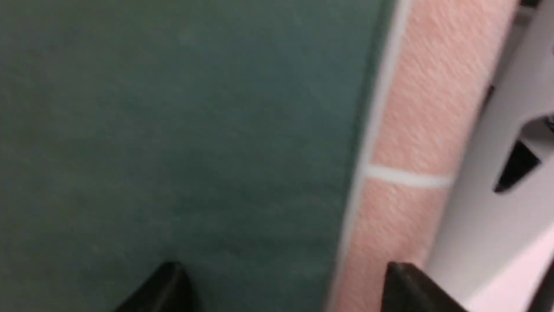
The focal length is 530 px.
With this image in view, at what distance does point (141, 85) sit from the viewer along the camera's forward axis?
0.312 ft

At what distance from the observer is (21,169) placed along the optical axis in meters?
0.10

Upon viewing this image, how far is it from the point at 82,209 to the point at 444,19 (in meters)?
0.08

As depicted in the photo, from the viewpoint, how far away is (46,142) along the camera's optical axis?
0.10 metres

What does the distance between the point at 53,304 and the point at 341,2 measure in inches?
3.33

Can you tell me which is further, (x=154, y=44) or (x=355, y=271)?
(x=355, y=271)

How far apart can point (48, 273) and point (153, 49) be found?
0.171 ft

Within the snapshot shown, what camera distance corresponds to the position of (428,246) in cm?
11.9

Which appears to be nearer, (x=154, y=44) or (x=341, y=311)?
(x=154, y=44)

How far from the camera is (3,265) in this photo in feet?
0.35

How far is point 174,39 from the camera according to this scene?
3.65 inches

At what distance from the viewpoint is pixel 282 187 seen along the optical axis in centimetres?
10.6

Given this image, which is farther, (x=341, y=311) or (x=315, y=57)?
(x=341, y=311)

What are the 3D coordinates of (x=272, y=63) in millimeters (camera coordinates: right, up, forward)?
(-1, 17, 96)

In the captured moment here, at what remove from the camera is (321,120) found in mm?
101

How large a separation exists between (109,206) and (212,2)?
0.145 ft

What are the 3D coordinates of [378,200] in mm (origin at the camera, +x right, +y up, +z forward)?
(21, -9, 109)

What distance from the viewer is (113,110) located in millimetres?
97

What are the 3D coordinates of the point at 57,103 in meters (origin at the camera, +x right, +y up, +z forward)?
(-0.039, 0.009, 0.095)

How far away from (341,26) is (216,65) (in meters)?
0.02

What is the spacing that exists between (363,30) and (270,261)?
0.05m
